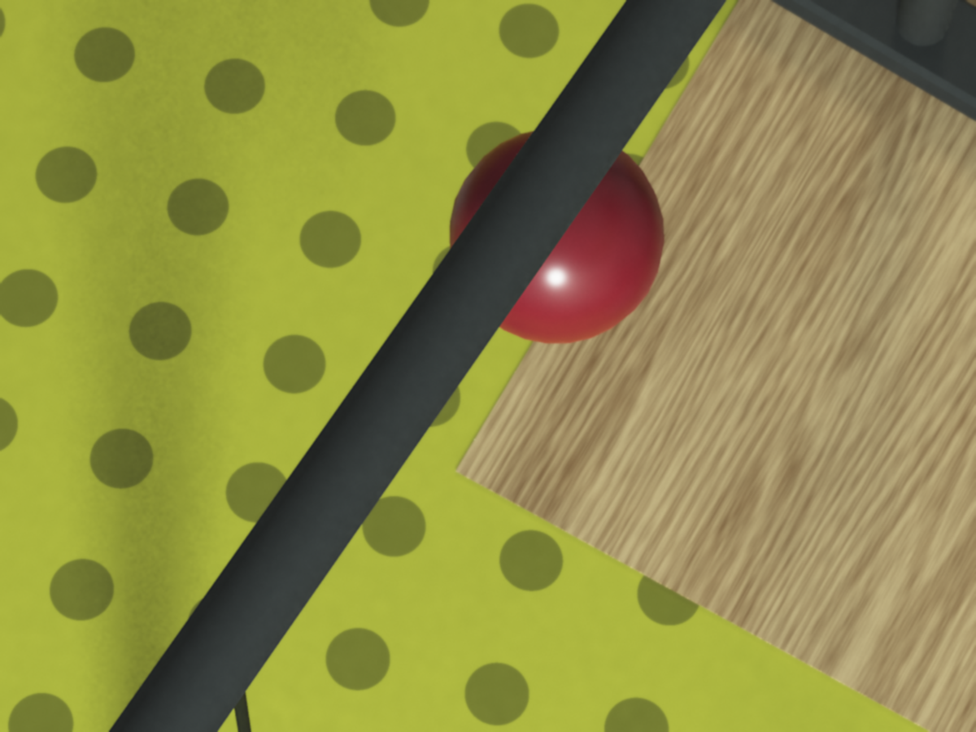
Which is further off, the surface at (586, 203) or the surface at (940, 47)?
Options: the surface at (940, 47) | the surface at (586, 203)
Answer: the surface at (940, 47)
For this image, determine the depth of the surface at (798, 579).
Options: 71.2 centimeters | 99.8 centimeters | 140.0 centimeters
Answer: 99.8 centimeters
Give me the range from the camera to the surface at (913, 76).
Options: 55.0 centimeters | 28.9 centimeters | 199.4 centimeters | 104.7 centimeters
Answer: 104.7 centimeters
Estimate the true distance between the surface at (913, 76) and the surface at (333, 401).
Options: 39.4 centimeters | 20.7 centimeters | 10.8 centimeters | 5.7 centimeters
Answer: 20.7 centimeters
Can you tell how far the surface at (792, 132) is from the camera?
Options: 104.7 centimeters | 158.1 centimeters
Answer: 104.7 centimeters
